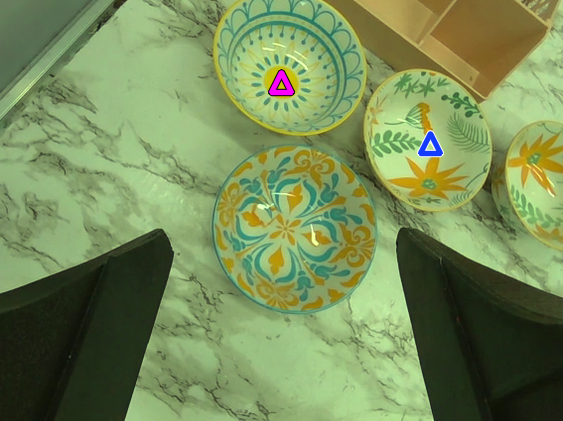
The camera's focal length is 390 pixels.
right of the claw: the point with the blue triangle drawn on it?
yes
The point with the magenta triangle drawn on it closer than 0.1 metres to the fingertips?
no
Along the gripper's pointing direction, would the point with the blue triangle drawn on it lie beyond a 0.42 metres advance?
no
